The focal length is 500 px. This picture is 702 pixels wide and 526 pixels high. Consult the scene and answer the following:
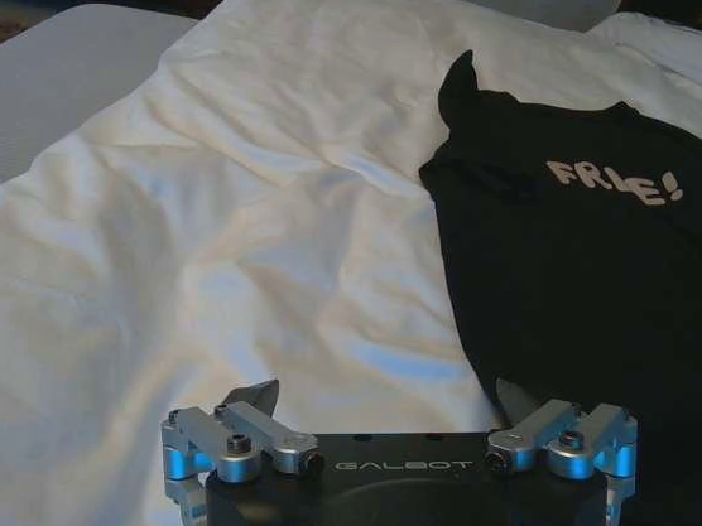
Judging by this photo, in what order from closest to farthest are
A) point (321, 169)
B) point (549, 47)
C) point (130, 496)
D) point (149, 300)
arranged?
point (130, 496)
point (149, 300)
point (321, 169)
point (549, 47)

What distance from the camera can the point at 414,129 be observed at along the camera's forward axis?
0.597 metres

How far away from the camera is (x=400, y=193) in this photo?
45.5 cm

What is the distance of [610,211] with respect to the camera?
20.82 inches

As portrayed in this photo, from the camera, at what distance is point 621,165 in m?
0.630

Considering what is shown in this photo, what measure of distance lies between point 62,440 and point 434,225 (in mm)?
299

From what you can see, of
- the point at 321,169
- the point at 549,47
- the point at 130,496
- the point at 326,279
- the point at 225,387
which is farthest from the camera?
the point at 549,47

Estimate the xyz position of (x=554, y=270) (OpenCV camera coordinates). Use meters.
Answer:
(0.167, 0.006, 0.405)

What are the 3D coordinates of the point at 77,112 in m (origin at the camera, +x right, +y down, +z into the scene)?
(-0.489, -0.269, 0.902)

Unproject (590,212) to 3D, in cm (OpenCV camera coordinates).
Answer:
(25.1, -5.3, 51.6)

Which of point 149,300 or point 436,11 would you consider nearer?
point 149,300

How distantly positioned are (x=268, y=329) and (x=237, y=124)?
298 mm

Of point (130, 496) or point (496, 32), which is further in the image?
point (496, 32)

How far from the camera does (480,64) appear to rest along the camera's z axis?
2.969 ft

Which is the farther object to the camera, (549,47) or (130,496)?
(549,47)

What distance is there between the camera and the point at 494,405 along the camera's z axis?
28.5 cm

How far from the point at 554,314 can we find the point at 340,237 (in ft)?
0.568

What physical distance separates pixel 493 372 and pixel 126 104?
19.08 inches

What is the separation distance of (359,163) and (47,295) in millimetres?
301

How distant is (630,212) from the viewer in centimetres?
53.3

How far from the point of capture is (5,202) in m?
0.344

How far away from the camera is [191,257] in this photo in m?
0.381

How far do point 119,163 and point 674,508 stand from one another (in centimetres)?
44.3
